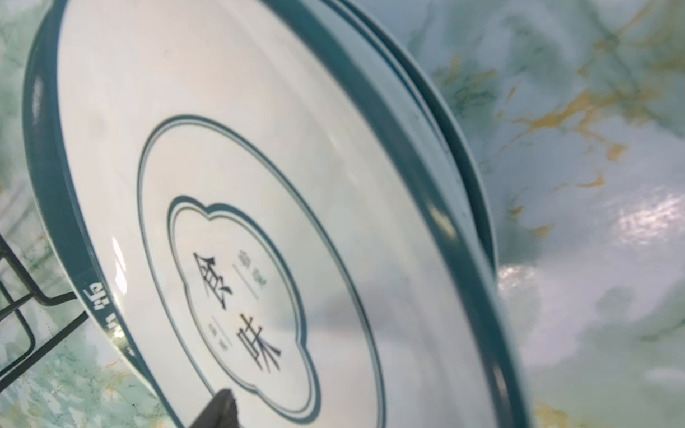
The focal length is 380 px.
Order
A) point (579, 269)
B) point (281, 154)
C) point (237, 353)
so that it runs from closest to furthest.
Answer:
point (281, 154)
point (579, 269)
point (237, 353)

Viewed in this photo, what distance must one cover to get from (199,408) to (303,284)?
9.8 centimetres

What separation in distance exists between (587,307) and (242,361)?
11.0 cm

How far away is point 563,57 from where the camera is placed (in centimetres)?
8.9

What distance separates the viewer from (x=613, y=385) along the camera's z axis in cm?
11.8

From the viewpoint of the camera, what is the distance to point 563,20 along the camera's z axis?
8.6 cm

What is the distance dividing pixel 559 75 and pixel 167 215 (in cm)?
12.3

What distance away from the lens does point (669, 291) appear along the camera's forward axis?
101mm

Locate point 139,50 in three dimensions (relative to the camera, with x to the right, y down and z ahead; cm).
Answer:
(-5.3, -4.1, 9.7)

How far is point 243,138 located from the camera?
9.0 cm

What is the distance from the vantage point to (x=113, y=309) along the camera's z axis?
0.569ft

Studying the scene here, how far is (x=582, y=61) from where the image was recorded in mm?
88

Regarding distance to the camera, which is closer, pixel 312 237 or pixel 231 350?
pixel 312 237

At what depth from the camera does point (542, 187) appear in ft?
0.34

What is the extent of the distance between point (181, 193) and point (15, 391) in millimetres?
423

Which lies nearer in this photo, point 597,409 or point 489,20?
point 489,20

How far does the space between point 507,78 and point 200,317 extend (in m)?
0.13

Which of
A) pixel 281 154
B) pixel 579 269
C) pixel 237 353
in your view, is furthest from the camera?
pixel 237 353

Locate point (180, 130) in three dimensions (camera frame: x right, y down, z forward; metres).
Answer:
(-0.045, -0.022, 0.104)

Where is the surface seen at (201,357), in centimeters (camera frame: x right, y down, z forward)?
(-5.5, 5.2, 15.0)

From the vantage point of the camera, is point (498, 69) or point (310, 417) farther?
point (310, 417)

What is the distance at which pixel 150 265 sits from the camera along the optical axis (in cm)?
14.9

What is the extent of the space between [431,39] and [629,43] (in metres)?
0.04
